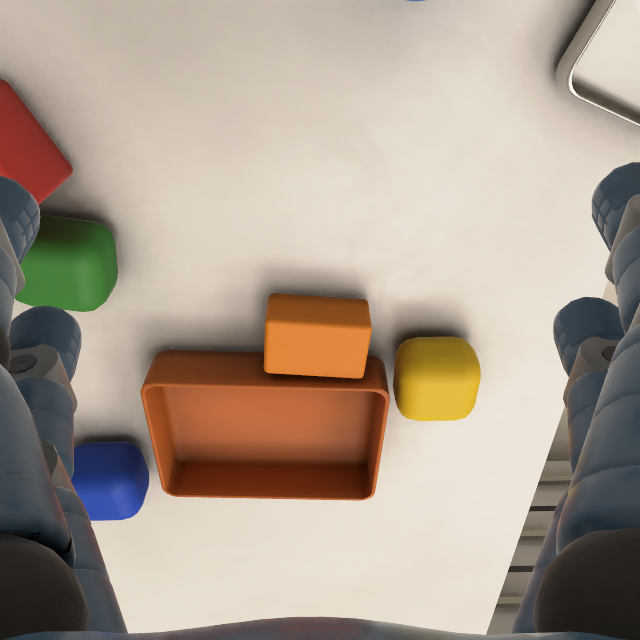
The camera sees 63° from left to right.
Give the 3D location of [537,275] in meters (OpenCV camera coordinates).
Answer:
(0.127, -0.026, 0.303)

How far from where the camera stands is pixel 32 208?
122 mm

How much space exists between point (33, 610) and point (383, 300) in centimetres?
28.0

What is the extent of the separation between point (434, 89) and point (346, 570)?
427mm

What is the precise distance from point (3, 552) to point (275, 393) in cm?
31.0

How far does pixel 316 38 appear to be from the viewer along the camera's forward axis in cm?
23.1

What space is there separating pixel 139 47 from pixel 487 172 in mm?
177

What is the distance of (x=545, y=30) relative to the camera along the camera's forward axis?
0.753 ft

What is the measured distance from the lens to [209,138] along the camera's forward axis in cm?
25.7

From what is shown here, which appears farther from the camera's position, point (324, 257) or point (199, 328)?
point (199, 328)

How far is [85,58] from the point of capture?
0.236 meters

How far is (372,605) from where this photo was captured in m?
0.533

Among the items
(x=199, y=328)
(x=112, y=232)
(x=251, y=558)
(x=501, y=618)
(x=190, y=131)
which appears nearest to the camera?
(x=190, y=131)

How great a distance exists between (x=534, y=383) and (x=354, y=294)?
14.5 cm

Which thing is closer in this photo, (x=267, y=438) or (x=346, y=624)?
(x=346, y=624)

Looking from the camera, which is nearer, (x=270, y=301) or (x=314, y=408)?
(x=270, y=301)

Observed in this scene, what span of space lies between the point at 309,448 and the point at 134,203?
0.213m

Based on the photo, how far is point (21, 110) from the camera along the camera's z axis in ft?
0.788

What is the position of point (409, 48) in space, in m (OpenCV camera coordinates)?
(0.040, -0.122, 0.234)

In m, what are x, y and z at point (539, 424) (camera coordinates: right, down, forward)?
(0.159, 0.076, 0.377)

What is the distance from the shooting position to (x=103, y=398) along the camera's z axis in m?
0.360

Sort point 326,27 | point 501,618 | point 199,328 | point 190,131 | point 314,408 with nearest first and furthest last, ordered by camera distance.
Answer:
point 326,27
point 190,131
point 199,328
point 314,408
point 501,618

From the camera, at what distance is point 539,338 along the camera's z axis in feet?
1.084
